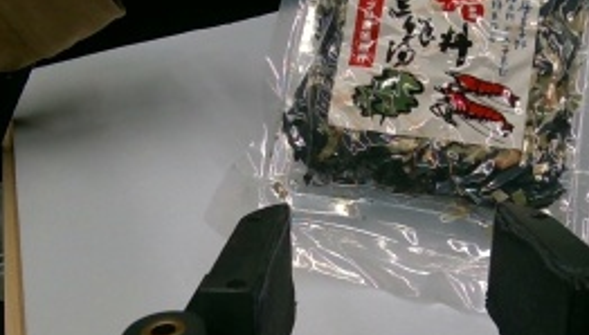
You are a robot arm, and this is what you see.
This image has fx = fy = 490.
In three-dimensional space, how far apart are the spot at <34, 102> and the spot at <55, 234> (cm)?

Approx. 19.3cm.

Range to the spot at <225, 183> (cm)?

Approx. 31.3cm.

whether the spot at <77, 183> is farther from the viewer than the spot at <145, 309>
Write 1 for yes and 0 for no.

1

What depth would a depth sensor at the camera report for the spot at <55, 234> (cm)?

Approx. 29.5cm.

Does the spot at <333, 302> appear closer to the camera than the spot at <34, 102> in this picture? Write 1 for yes and 0 for no.

1

Taking depth into account, what's the distance between the spot at <333, 302> and the spot at <77, 183> (cm)?

Approx. 19.9cm.

I want to know how far the spot at <225, 183> is from the spot at <145, 309>. Measure in cm.

Approx. 9.9cm.

depth from camera for the spot at <360, 266>
Measure in cm.

Approx. 24.0cm.

